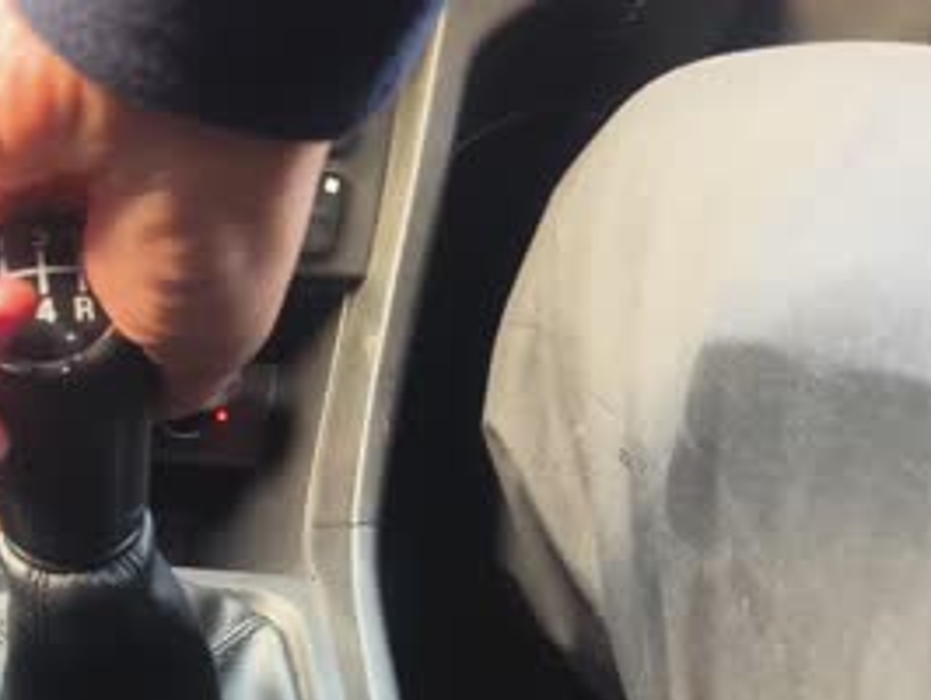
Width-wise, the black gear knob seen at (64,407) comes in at 4.8 centimeters.
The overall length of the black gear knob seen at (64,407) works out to 11.1 centimeters.
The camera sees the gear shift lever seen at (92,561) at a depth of 102.5 centimeters.
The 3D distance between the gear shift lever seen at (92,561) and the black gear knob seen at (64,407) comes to 10.1 centimeters.
